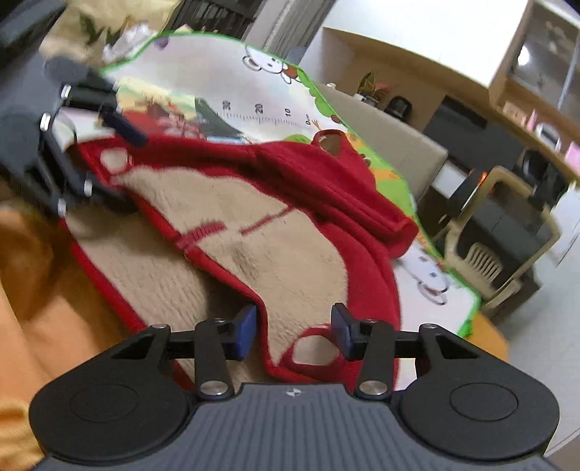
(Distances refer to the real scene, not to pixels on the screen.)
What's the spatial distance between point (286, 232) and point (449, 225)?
about 40.5 inches
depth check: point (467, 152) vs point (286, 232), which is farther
point (467, 152)
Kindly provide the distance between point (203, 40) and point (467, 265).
about 52.0 inches
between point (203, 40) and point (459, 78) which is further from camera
point (459, 78)
